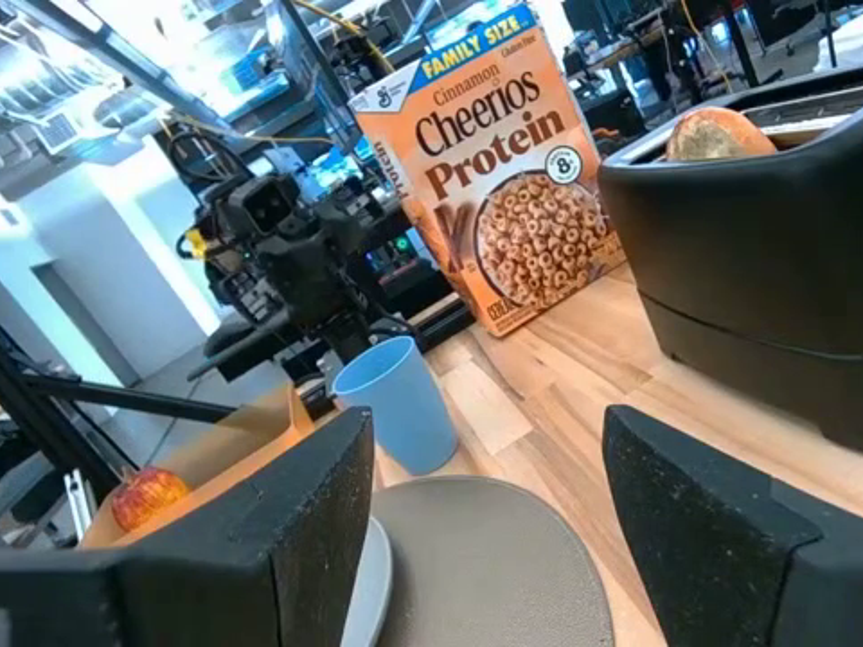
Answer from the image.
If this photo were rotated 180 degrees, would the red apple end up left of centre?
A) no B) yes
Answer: A)
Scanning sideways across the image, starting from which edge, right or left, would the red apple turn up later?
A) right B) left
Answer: A)
